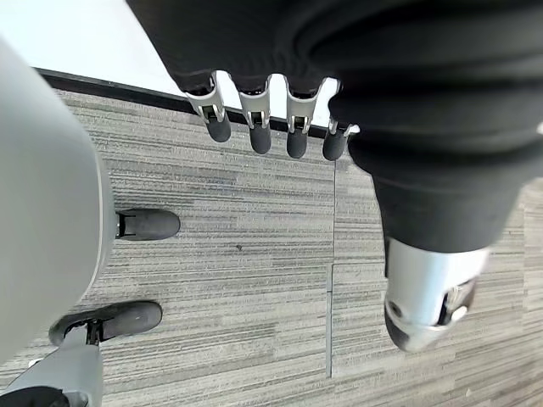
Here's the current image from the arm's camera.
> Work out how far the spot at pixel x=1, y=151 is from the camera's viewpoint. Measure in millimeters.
110
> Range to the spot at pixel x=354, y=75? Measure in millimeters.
57
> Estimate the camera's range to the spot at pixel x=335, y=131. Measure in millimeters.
142
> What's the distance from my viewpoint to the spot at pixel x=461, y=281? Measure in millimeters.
73
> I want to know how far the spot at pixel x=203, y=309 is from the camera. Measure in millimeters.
551
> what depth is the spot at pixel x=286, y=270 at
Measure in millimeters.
616
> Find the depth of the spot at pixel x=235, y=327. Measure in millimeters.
572
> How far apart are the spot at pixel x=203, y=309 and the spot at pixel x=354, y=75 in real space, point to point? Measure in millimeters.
567
